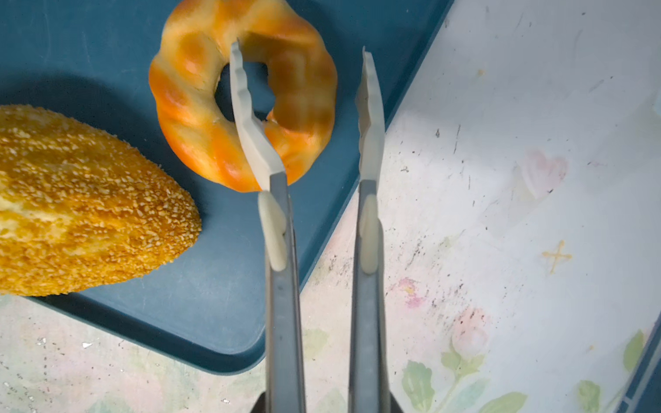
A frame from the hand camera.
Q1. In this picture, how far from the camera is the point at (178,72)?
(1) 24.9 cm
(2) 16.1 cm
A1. (2) 16.1 cm

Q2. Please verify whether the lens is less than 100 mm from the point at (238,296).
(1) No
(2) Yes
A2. (1) No

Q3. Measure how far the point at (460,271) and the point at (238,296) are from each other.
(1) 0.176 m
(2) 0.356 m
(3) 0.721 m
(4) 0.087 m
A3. (1) 0.176 m

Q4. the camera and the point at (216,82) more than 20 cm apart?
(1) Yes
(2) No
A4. (2) No

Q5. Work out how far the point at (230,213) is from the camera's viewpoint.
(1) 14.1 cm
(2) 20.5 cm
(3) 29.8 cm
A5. (2) 20.5 cm

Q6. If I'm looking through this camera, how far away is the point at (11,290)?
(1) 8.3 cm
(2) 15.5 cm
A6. (2) 15.5 cm

